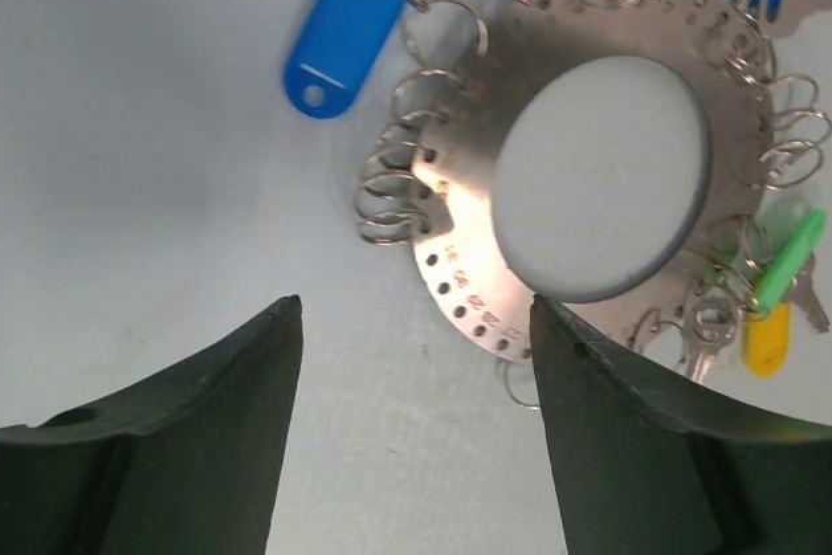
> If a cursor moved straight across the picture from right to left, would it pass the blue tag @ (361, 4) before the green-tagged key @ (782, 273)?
no
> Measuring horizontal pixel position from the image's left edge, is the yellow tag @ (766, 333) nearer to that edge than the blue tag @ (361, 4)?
no
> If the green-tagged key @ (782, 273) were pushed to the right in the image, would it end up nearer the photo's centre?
no
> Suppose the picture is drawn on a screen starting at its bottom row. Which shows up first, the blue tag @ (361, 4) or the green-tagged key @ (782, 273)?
the green-tagged key
